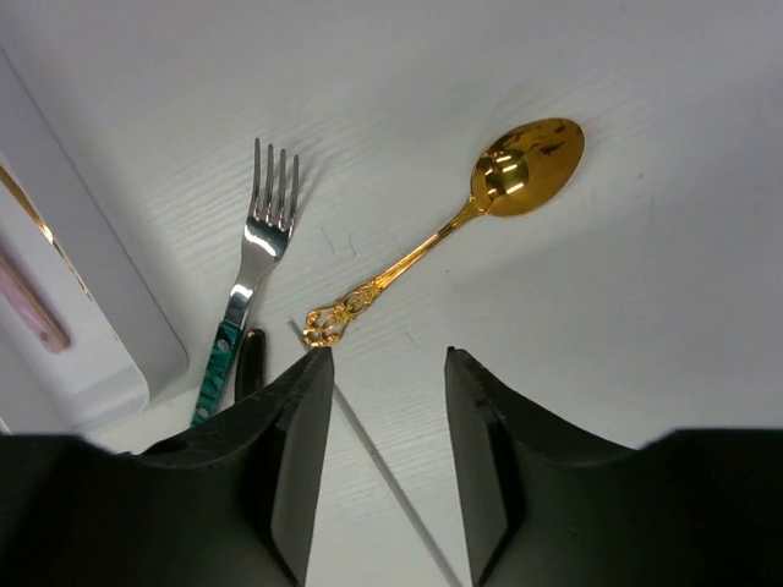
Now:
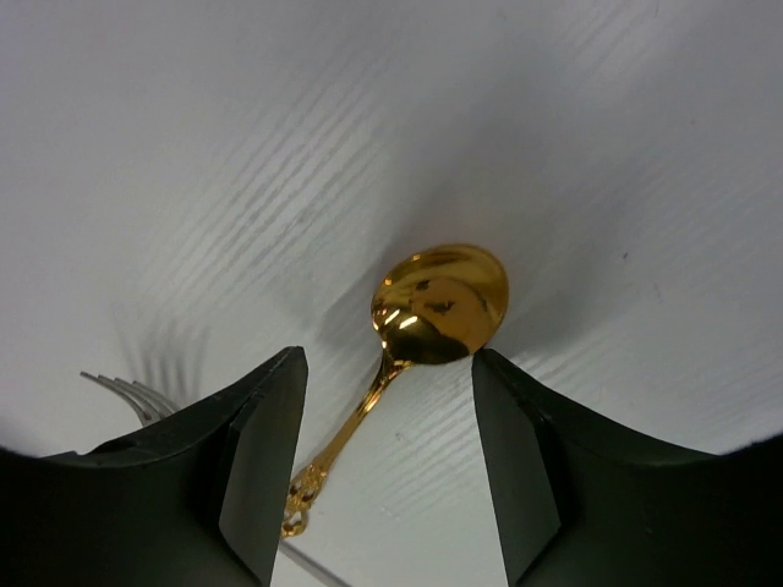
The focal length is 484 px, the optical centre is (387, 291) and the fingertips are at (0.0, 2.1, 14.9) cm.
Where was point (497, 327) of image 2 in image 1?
[556, 194]
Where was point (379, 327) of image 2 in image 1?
[476, 176]
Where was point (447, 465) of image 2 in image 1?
[474, 304]
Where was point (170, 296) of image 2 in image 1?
[326, 119]
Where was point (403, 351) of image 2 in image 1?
[485, 198]
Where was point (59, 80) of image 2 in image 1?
out of view
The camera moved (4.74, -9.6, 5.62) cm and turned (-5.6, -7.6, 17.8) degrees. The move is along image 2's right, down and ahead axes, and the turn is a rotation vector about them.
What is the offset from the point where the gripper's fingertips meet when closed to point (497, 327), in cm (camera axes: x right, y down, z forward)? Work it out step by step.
In image 1: (556, 194)
Lens distortion: small
Without the rotation = (556, 194) rotated by (5.6, 7.6, -17.8) degrees = (588, 75)
Disparity in y = 75 − 327 = -252 px
Pixels from centre = 75 − 291 = -216 px
Depth = (focal length × move down − pixels from centre × move ahead) ÷ disparity = (484 × (-9.6) − (-216) × 5.62) ÷ (-252) = (-4646.4 − (-1213.92)) ÷ (-252) = -3432.48 ÷ (-252) = 13.6 cm
Right of the camera = (x − centre x) × depth ÷ focal length = (497 − 387) × 13.6 ÷ 484 = 3.1 cm
Down from the camera = (y − centre y) × depth ÷ focal length = (327 − 291) × 13.6 ÷ 484 = 1.0 cm
Offset = (right, down, depth) − fingertips = (3.1, 1.0, 13.6) − (0.0, 2.1, 14.9) = (3.1, -1.1, -1.3) cm
If I closed now, would that point be between the fingertips? maybe
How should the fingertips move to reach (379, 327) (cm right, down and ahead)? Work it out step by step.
In image 1: (476, 176)
Lens distortion: small
Without the rotation = (476, 176) rotated by (5.6, 7.6, -17.8) degrees = (497, 88)
Disparity in y = 88 − 327 = -239 px
Pixels from centre = 88 − 291 = -203 px
Depth = (focal length × move down − pixels from centre × move ahead) ÷ disparity = (484 × (-9.6) − (-203) × 5.62) ÷ (-239) = (-4646.4 − (-1140.86)) ÷ (-239) = -3505.54 ÷ (-239) = 14.7 cm
Right of the camera = (x − centre x) × depth ÷ focal length = (379 − 387) × 14.7 ÷ 484 = -0.2 cm
Down from the camera = (y − centre y) × depth ÷ focal length = (327 − 291) × 14.7 ÷ 484 = 1.1 cm
Offset = (right, down, depth) − fingertips = (-0.2, 1.1, 14.7) − (0.0, 2.1, 14.9) = (-0.2, -1.0, -0.2) cm
If I closed now, would that point be between the fingertips? maybe
